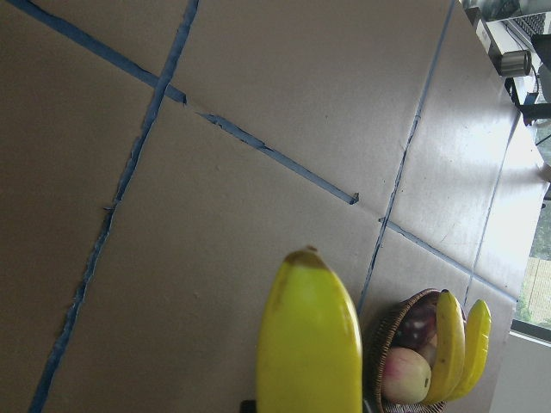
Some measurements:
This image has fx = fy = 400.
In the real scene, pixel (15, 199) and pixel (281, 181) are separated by 10.0 inches, point to point.
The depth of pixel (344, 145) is 20.3 inches.
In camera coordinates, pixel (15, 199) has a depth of 10.9 inches.
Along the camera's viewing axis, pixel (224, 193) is 15.6 inches out.
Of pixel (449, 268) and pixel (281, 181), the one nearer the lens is pixel (281, 181).
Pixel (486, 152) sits 33.2 inches from the camera.
